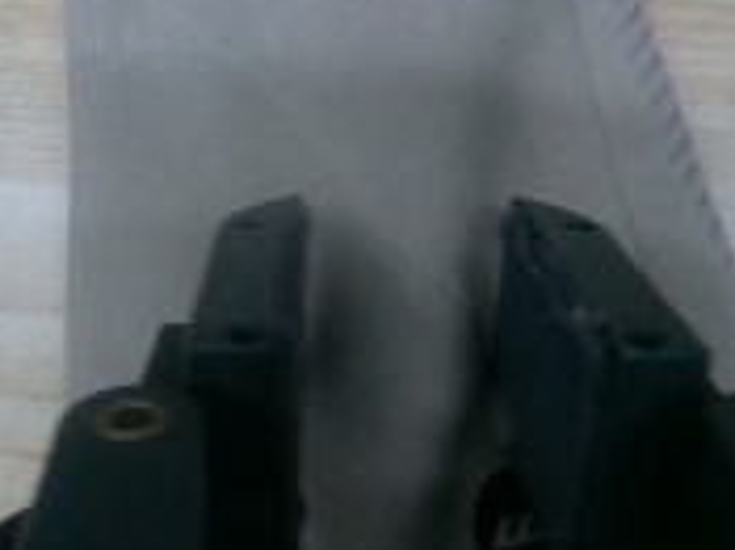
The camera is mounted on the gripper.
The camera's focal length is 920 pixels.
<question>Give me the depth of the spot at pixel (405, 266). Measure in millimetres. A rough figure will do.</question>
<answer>104 mm</answer>
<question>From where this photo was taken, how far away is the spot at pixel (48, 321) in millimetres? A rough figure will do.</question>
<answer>116 mm</answer>
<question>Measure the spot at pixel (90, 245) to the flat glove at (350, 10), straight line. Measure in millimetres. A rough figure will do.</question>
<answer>47 mm</answer>
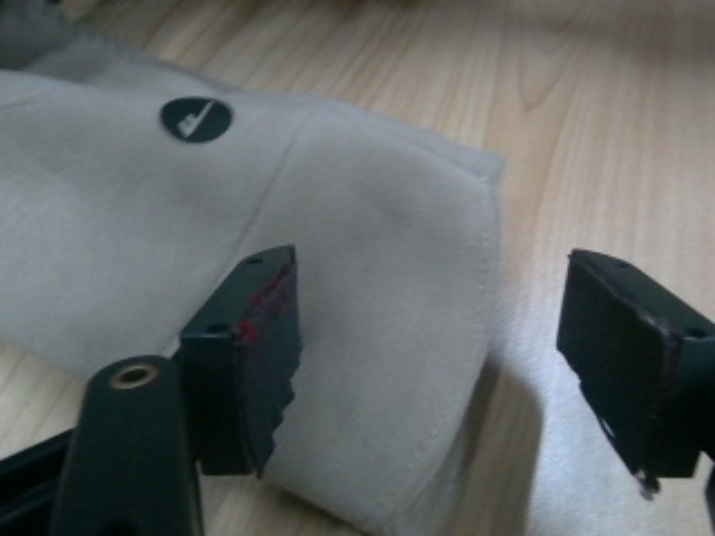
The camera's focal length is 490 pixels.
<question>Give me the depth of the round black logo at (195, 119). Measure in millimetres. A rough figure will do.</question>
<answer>106 mm</answer>
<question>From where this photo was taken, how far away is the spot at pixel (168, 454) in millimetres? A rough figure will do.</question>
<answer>50 mm</answer>
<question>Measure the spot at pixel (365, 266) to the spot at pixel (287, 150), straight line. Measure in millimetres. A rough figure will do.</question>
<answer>31 mm</answer>
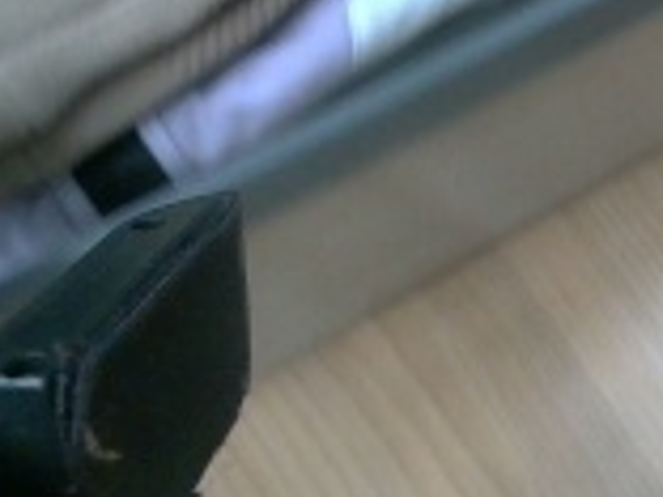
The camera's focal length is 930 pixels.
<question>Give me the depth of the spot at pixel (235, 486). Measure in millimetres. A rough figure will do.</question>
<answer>225 mm</answer>
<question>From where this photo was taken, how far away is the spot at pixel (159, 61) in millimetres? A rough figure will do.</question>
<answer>191 mm</answer>
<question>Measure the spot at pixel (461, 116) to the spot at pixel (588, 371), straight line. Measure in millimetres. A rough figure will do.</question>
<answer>82 mm</answer>
